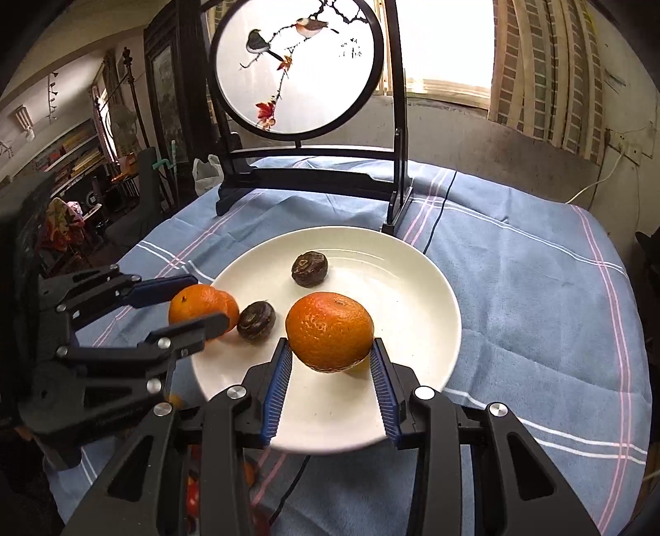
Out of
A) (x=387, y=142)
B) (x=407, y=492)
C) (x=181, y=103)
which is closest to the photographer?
(x=407, y=492)

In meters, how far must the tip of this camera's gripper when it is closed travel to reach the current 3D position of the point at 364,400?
0.087

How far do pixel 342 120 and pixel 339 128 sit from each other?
82.0cm

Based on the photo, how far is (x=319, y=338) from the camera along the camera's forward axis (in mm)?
108

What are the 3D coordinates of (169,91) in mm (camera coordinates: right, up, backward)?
(-1023, 1197, -1010)

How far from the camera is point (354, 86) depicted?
0.275 meters

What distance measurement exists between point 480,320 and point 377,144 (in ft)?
3.176

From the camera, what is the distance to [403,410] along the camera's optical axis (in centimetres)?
7.0

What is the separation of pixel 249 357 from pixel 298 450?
111 mm

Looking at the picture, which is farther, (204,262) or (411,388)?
(204,262)

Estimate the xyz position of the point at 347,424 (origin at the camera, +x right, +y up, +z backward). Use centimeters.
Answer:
(1.2, -10.7, -16.9)

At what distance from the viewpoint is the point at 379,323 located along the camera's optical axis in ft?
0.794

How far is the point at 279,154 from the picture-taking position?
39.5 centimetres

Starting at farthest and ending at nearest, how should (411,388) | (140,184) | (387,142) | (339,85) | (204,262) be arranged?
1. (140,184)
2. (387,142)
3. (204,262)
4. (339,85)
5. (411,388)

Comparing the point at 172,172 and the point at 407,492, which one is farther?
the point at 172,172

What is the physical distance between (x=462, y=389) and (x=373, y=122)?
1050 millimetres

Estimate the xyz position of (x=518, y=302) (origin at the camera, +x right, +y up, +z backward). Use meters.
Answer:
(0.218, -0.025, -0.237)

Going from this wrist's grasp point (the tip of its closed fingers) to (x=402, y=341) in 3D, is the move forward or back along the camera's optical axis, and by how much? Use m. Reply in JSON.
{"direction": "forward", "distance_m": 0.094}

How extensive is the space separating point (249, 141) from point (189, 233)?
3.602 feet

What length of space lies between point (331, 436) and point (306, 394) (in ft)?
0.159

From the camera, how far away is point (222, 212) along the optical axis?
47.0 cm

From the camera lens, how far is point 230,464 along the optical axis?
1.79 inches

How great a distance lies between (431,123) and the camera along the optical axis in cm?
79.4

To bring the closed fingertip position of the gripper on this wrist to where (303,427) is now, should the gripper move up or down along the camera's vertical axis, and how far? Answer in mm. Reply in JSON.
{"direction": "down", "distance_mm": 76}

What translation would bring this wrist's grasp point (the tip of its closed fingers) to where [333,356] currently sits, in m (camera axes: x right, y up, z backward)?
(0.000, 0.004, 0.022)

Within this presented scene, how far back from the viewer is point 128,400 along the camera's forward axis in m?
0.070

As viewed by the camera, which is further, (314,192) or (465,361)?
(314,192)
